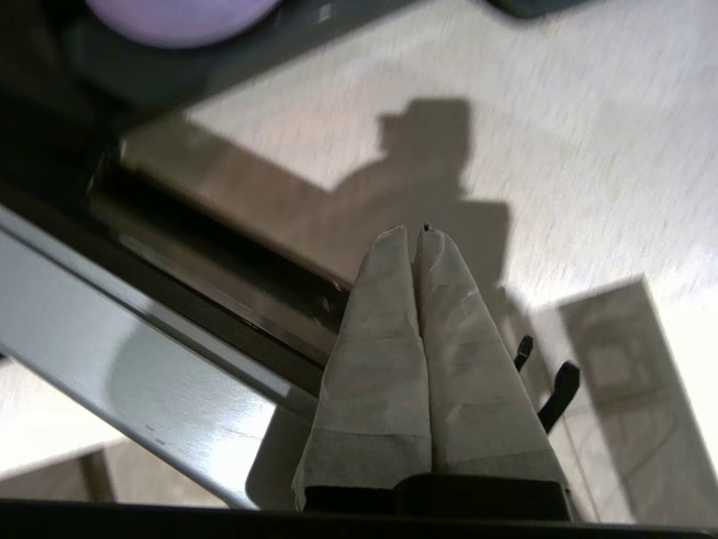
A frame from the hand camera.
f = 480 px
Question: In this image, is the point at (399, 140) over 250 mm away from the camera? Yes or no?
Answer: Yes.

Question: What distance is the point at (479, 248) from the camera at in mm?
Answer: 358 mm.

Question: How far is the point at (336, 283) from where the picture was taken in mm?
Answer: 379 mm.

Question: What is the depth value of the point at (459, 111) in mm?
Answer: 363 mm.

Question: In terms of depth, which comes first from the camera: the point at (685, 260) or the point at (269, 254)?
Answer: The point at (685, 260).

